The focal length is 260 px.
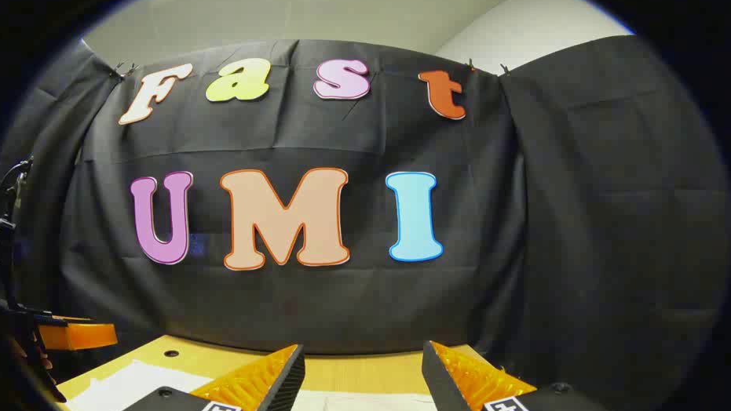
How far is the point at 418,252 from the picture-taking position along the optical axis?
25.61 inches

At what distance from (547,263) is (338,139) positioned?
0.794m

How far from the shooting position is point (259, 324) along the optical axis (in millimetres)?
536

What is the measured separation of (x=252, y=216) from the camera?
0.563 meters

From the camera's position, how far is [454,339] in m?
0.633

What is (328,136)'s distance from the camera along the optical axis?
65.6 centimetres

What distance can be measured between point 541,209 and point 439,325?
1.842 ft

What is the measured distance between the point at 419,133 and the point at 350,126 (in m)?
0.210

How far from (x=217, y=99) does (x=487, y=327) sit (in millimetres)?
1226

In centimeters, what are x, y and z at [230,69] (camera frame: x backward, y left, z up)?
(-64.0, 44.3, 54.8)

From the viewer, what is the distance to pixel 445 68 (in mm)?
833

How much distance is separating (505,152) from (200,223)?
0.981 m

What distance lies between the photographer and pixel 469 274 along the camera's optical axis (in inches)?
26.63

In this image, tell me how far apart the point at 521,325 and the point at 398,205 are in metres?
0.682

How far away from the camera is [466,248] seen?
2.258ft

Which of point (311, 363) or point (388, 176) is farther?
point (388, 176)

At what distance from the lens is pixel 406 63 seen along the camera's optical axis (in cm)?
79.3

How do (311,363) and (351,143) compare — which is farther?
(351,143)

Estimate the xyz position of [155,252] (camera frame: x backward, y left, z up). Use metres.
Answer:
(-0.479, 0.552, -0.113)

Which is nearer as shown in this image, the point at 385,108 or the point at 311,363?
the point at 311,363

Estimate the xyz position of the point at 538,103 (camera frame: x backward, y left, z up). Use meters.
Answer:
(-0.712, -0.646, 0.474)
